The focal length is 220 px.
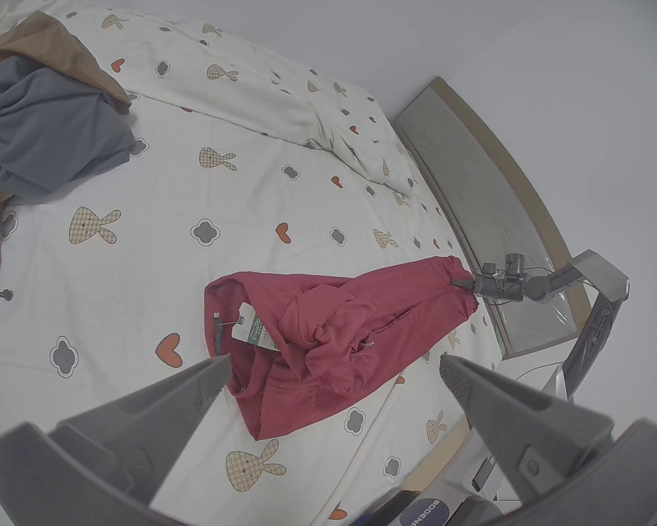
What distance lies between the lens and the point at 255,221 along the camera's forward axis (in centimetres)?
39.8

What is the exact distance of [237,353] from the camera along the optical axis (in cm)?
27.9

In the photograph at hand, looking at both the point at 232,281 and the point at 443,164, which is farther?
the point at 443,164

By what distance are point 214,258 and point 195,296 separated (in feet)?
0.220

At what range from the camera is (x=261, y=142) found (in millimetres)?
499

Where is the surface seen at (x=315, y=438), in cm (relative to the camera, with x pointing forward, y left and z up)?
(29.1, 2.1, -26.7)

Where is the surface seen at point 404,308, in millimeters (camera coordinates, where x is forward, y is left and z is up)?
(485, -171, -104)

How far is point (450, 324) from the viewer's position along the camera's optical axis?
53.8 centimetres

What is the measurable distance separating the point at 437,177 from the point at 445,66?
2.347 feet

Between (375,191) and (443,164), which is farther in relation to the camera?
(443,164)

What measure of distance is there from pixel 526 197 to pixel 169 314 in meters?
1.219

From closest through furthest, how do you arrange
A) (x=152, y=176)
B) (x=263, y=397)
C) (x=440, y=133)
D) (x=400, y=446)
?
(x=263, y=397) < (x=152, y=176) < (x=400, y=446) < (x=440, y=133)

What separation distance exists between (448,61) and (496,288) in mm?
1329

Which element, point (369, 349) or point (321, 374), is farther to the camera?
point (369, 349)

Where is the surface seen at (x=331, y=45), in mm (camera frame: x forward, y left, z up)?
(723, -10, 951)

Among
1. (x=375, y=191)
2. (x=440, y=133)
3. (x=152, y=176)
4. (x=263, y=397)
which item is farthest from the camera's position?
(x=440, y=133)

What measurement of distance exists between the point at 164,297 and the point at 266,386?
181 millimetres

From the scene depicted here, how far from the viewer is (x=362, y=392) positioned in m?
0.349

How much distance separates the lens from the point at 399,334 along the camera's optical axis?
45.1 cm

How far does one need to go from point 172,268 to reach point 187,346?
11.1 cm

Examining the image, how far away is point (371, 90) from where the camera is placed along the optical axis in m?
1.010

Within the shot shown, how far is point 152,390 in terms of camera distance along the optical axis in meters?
0.054

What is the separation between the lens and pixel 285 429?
0.260 m
